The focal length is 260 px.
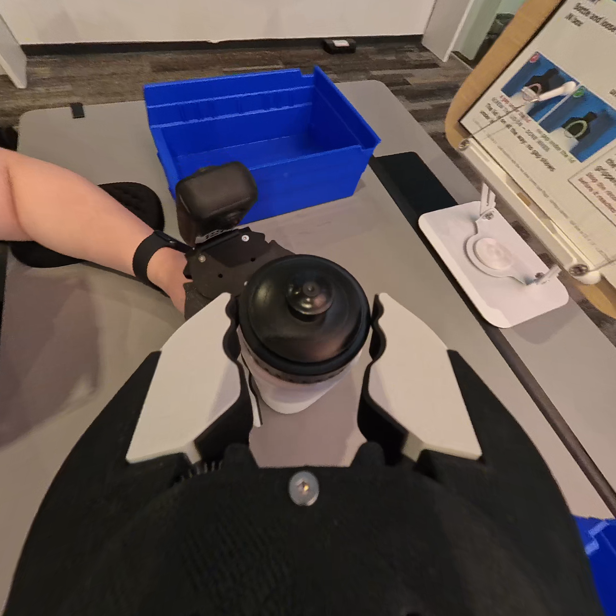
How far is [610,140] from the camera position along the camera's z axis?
0.762 ft

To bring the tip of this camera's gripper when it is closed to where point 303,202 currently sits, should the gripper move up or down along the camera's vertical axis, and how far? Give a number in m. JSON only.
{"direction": "up", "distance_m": 0.165}

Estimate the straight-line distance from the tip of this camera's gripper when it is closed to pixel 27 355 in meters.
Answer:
0.356

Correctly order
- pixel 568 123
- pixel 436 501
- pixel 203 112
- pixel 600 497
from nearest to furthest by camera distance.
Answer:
pixel 436 501, pixel 568 123, pixel 600 497, pixel 203 112

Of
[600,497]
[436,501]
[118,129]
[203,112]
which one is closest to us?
[436,501]

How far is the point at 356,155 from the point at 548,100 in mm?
205

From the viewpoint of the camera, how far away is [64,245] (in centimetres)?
29.1

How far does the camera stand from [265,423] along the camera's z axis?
0.288m

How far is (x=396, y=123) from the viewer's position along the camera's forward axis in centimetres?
57.6

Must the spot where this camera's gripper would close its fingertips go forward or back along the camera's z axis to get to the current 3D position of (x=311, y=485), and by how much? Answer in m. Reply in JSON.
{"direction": "back", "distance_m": 0.094}

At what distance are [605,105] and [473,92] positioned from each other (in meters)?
0.134

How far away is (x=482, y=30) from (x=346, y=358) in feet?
12.659

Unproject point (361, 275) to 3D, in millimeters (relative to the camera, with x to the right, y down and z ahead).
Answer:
(81, -48, 388)

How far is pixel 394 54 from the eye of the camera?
2455 millimetres

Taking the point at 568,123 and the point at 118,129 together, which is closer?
the point at 568,123

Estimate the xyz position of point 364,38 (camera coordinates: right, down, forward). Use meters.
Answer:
(0.536, -2.562, 2.461)

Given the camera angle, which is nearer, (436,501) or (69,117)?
(436,501)

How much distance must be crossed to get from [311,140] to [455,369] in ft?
1.833

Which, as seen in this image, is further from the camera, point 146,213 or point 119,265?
point 146,213

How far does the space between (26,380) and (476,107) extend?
607 mm

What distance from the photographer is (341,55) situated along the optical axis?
2.330 m

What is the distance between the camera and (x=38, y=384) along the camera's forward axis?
0.282 metres

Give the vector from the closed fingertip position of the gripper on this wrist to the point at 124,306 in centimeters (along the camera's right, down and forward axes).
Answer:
(-23.3, 0.4, 18.5)

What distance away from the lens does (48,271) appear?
1.115ft

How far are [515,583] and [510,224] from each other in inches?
24.85

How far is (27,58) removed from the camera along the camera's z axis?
5.872 feet

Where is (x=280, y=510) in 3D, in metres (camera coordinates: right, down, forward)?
(-0.005, 0.037, 0.047)
